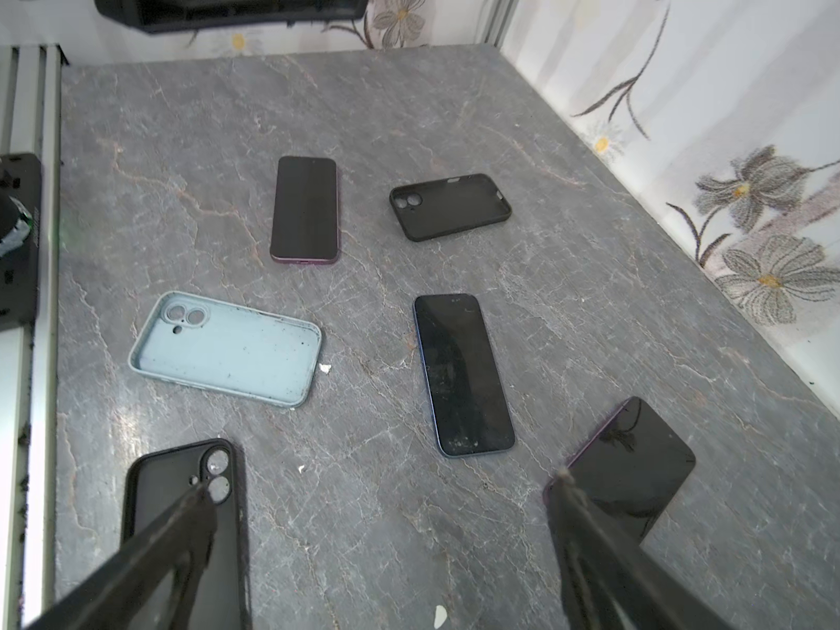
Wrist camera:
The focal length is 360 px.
Should a rope on the purple-edged black-screen phone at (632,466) be pulled leftwards to centre it in the frame? Answer: yes
If someone crossed the purple-edged black-screen phone over to the gripper's opposite side, would it move left or right as seen by the camera? Answer: left
